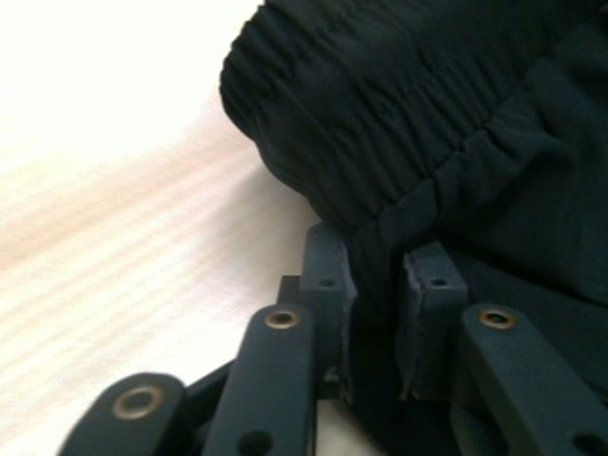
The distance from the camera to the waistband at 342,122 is 8.5cm.
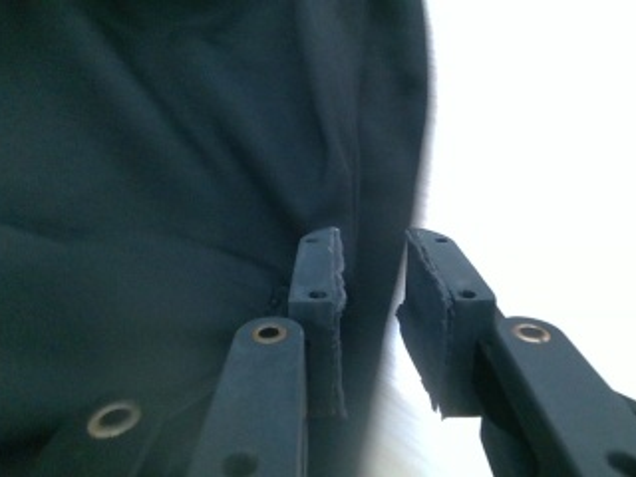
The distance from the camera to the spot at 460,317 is 7.4cm.
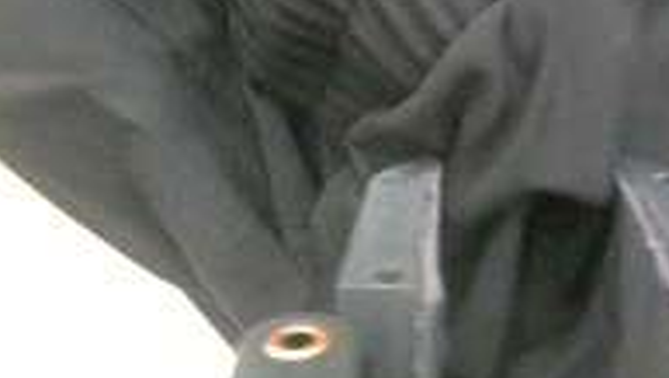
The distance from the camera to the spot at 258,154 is 12.5cm.
